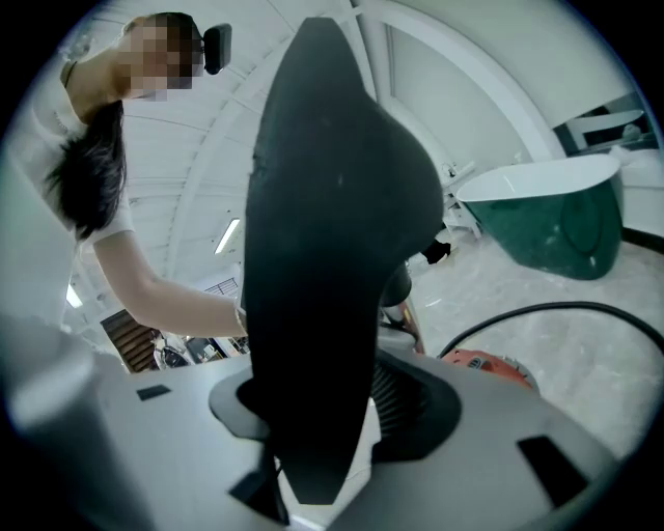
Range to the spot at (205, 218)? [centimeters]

The range from the camera to the spot at (205, 218) is 242.1 cm.

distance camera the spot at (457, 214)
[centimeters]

From the viewpoint of this photo, the spot at (457, 214) is 169.1 cm away.

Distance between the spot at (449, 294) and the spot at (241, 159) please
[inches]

The estimated distance from the spot at (241, 159) to the spot at (449, 294) is 123.2 in.

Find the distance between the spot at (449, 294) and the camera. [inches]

The spot at (449, 294) sits 45.0 in from the camera.

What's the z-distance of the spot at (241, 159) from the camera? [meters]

Measured from the camera, the spot at (241, 159) is 1.905 m away.

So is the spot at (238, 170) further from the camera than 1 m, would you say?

Yes

